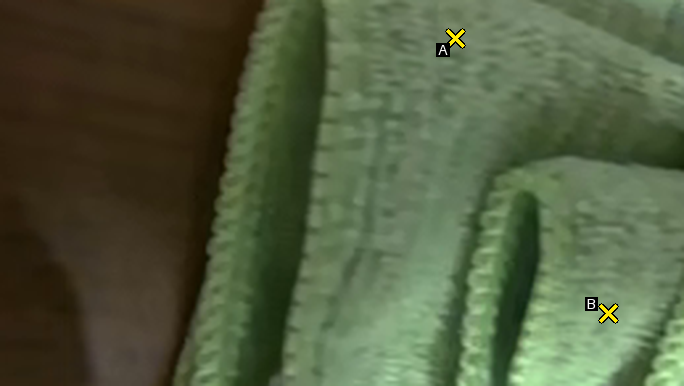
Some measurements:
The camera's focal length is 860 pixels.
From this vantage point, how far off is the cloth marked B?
11 cm.
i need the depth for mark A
11 cm.
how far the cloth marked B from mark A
4 cm.
